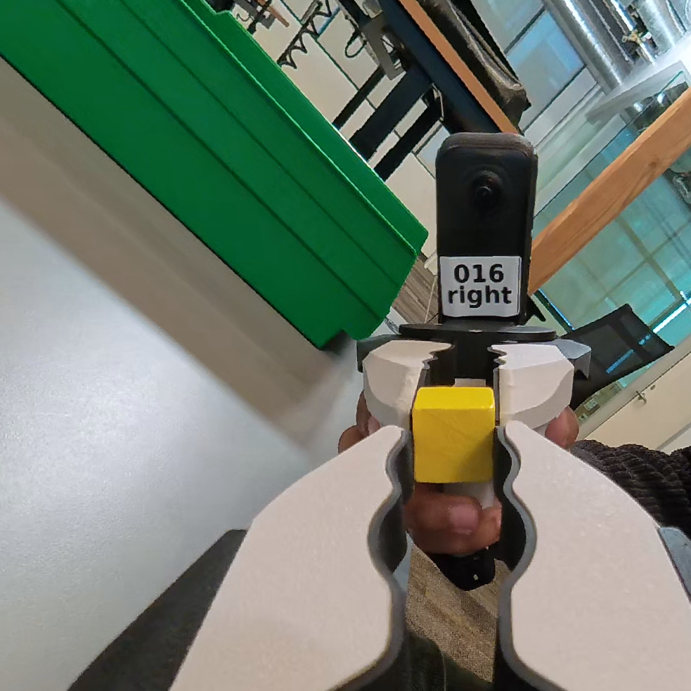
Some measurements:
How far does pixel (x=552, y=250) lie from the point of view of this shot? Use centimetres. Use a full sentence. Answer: The distance from the camera to pixel (x=552, y=250) is 285.7 cm.
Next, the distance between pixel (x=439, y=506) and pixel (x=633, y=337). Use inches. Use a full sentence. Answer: The vector from pixel (x=439, y=506) to pixel (x=633, y=337) has a length of 86.1 in.
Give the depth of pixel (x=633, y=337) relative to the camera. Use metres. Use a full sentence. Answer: Pixel (x=633, y=337) lies at roughly 2.111 m from the camera.
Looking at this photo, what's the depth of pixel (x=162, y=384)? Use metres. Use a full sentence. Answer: The range from the camera to pixel (x=162, y=384) is 0.275 m.
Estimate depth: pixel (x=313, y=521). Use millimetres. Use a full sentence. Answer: The range from the camera to pixel (x=313, y=521) is 94 mm.
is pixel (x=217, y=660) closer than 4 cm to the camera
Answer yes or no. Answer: no
